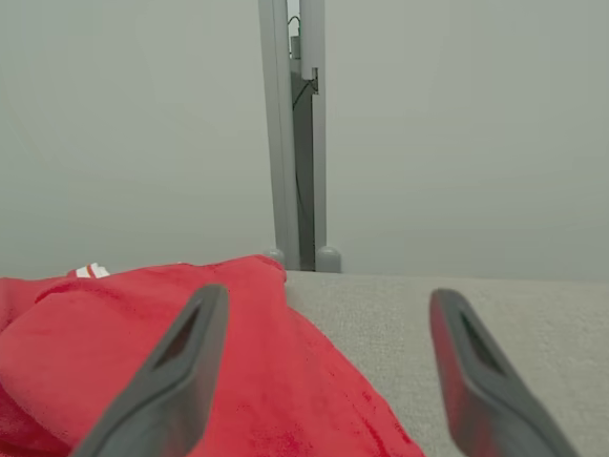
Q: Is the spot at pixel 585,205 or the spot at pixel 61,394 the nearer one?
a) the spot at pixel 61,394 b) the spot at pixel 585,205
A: a
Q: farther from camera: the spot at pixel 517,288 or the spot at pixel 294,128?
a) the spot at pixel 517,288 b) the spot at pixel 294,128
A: b
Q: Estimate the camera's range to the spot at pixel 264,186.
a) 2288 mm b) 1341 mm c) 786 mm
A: c
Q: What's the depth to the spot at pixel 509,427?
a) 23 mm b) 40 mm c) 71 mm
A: c
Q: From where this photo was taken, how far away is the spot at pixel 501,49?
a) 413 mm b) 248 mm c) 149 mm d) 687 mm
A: d
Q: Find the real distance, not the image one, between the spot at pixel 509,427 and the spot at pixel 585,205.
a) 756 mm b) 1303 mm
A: a
